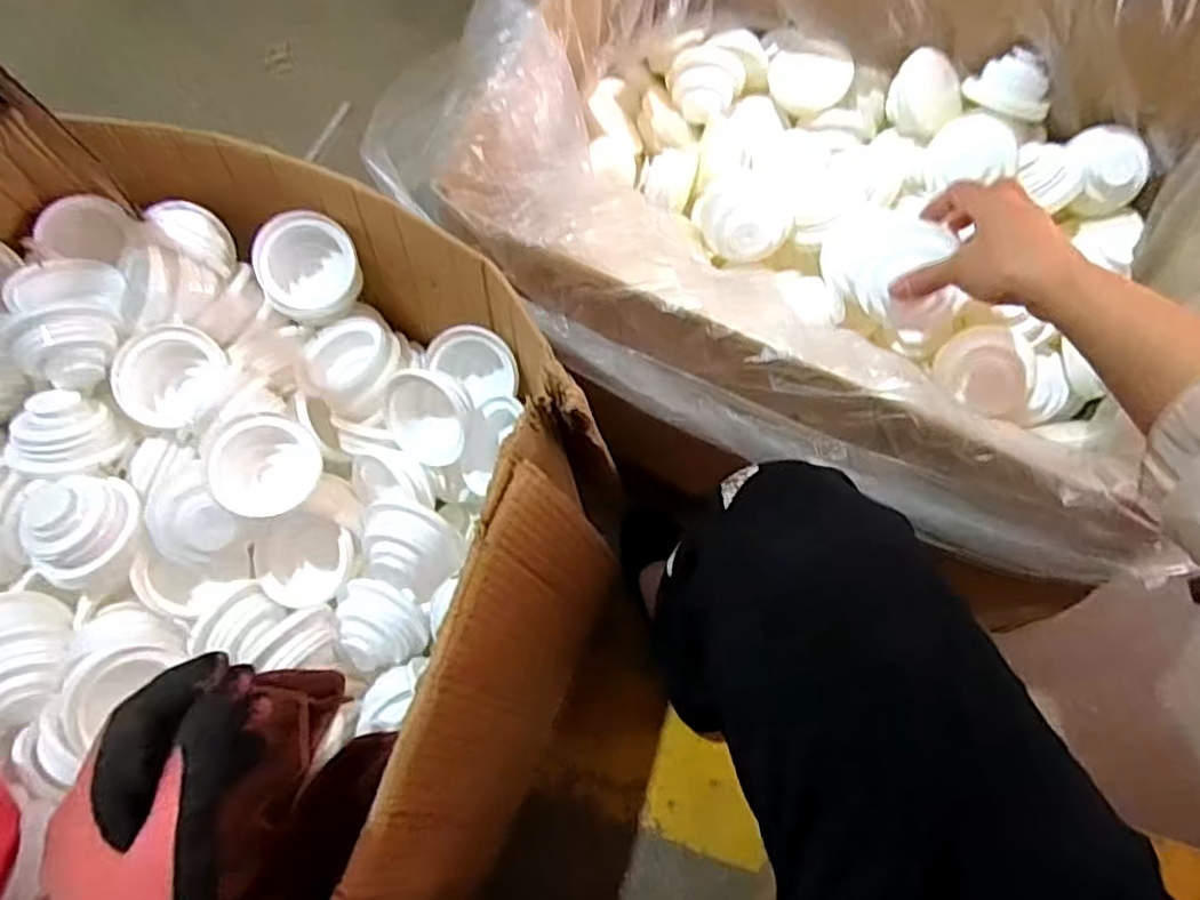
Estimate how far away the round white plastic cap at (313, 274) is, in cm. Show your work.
Opposite edges: (306, 210), (306, 325)
Physical span ≈ 9.3 cm
Span in pixels = 325 - 210 = 115 px
Focal length ≈ 740 px
Distance = focal length * physical span / span in pixels = 740 * 9.3 / 115 = 59.8 cm
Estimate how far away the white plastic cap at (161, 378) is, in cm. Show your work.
Opposite edges: (196, 328), (136, 423)
Physical span ≈ 8.4 cm
Span in pixels = sqrt((196 - 136)^2 + (423 - 328)^2) = 112 px
Distance = focal length * physical span / span in pixels = 740 * 8.4 / 112 = 55.5 cm
